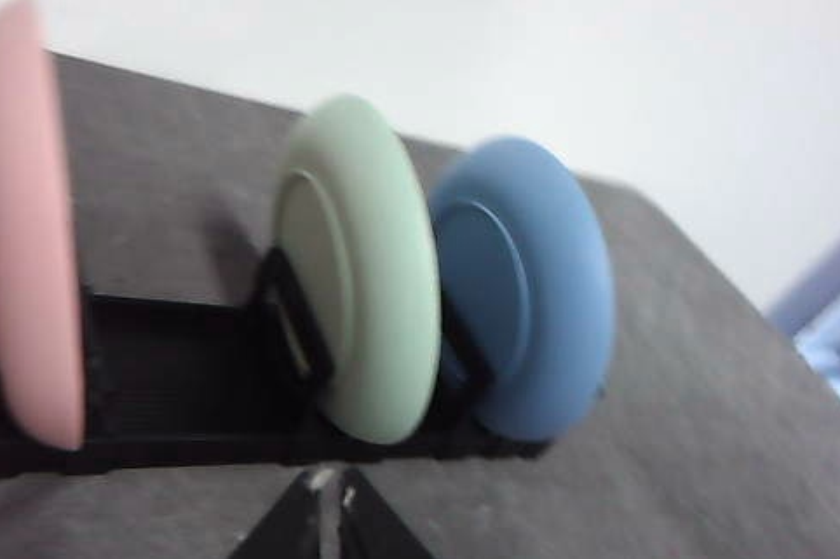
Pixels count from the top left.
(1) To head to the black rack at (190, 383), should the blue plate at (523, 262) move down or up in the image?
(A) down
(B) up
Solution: (A)
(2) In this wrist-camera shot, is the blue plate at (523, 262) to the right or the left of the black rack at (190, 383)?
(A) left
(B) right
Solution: (B)
